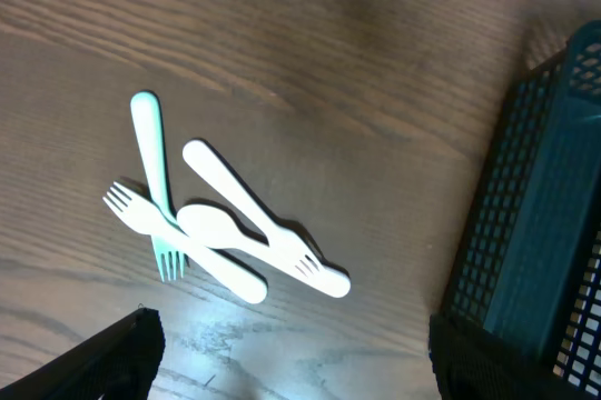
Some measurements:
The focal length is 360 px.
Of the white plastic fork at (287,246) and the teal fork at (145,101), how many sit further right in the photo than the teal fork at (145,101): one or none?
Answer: one
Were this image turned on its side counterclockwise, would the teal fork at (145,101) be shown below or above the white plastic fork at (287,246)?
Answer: below
